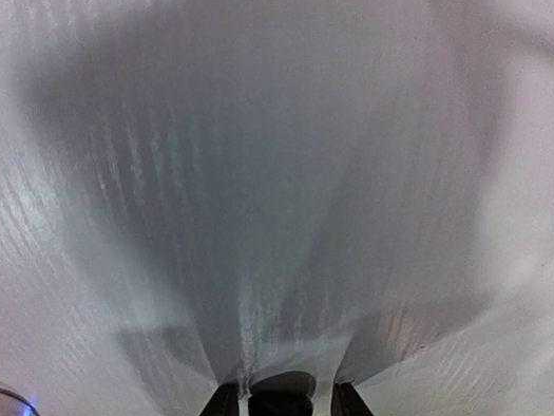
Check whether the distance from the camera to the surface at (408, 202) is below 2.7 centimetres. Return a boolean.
False
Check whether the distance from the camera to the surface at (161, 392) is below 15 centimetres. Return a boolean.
True
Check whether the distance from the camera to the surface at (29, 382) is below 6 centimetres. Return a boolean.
False
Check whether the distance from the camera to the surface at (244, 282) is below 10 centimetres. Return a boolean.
True
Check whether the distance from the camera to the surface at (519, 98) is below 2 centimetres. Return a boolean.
False
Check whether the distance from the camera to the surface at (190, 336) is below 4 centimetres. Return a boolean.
False
